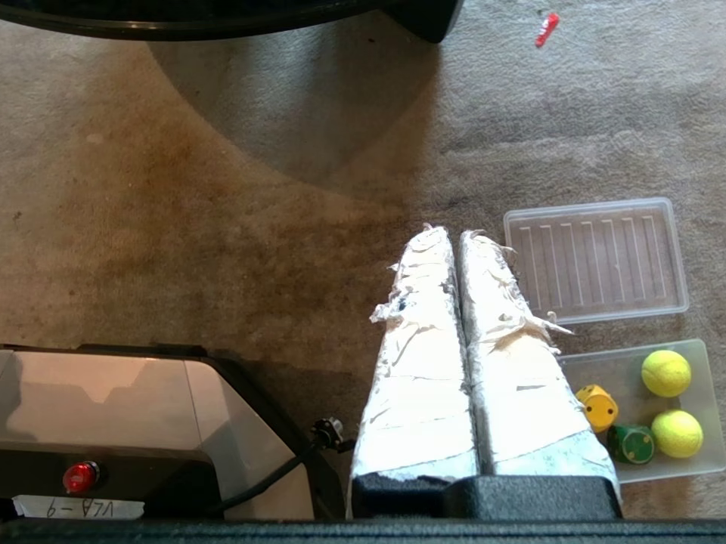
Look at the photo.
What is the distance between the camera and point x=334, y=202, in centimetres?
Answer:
77.2
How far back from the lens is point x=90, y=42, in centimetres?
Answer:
86.1
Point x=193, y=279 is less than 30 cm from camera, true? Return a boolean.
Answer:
False
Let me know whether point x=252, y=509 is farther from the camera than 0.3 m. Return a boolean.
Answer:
True
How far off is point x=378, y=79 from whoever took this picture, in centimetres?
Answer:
79.6
